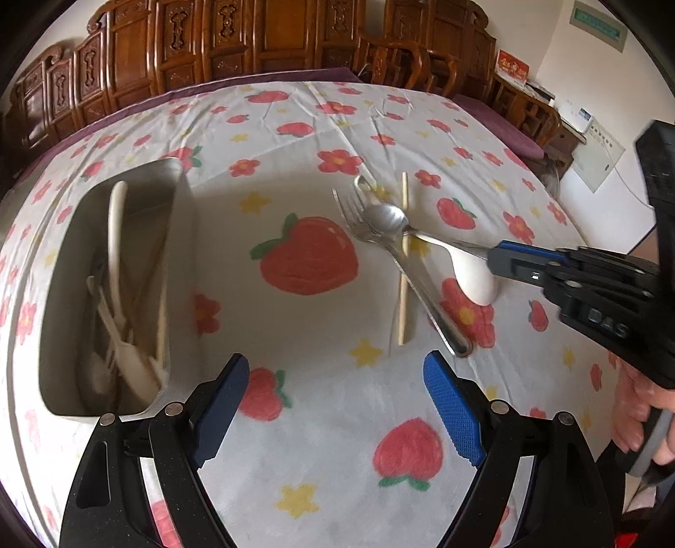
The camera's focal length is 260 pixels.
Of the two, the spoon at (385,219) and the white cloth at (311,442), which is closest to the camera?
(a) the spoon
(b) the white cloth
b

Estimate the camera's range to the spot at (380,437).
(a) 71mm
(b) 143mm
b

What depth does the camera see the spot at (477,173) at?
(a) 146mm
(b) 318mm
b

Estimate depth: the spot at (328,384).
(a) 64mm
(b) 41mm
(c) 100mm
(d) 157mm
d

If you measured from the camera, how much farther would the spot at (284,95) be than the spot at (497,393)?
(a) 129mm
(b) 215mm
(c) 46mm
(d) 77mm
b

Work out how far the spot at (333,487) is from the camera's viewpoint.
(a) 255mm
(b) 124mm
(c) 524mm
b

